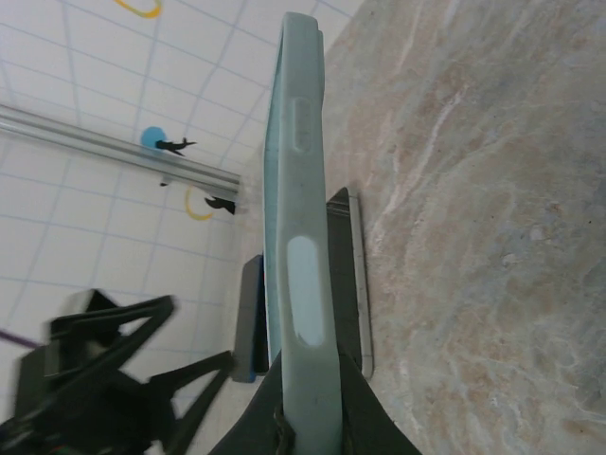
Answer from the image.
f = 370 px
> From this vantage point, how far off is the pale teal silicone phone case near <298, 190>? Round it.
The camera is 0.08 m from the pale teal silicone phone case near <298, 190>.
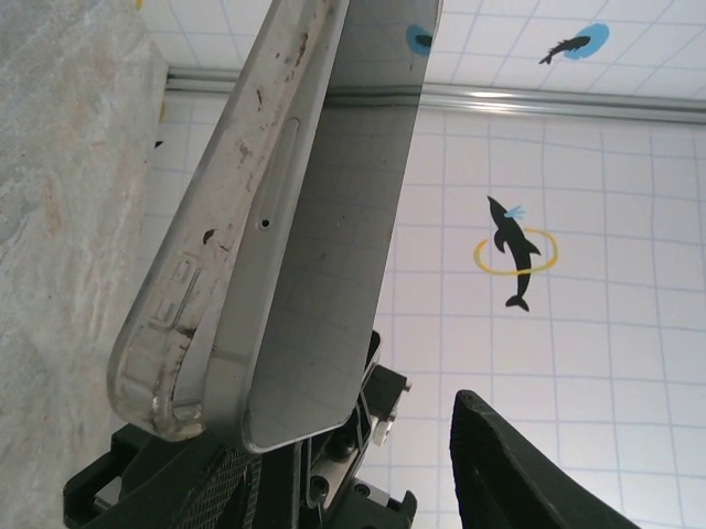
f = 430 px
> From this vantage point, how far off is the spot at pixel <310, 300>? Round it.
The camera is 0.11 m from the spot at pixel <310, 300>.
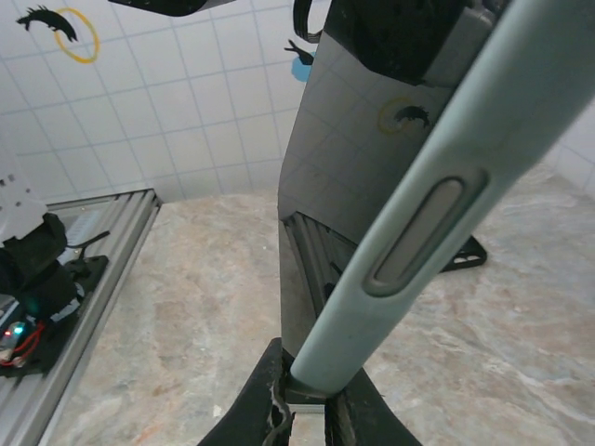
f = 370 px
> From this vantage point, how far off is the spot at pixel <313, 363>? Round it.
The camera is 0.07 m from the spot at pixel <313, 363>.
